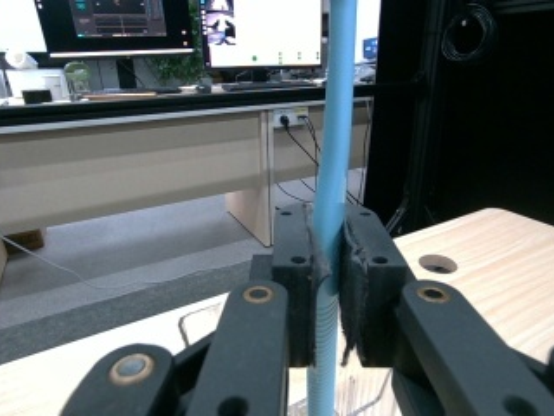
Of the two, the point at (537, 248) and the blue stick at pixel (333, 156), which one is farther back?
the point at (537, 248)
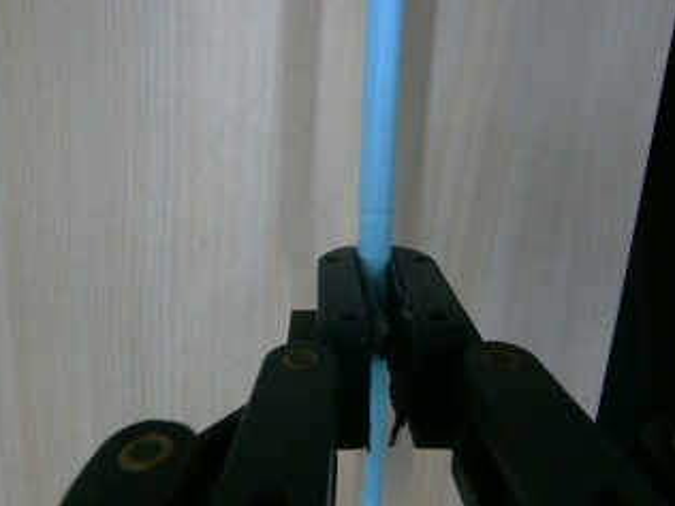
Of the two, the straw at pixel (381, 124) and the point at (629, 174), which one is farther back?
the point at (629, 174)
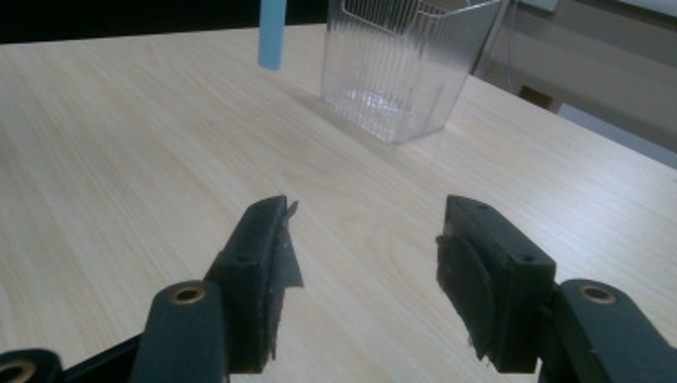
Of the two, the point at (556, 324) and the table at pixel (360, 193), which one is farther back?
the table at pixel (360, 193)
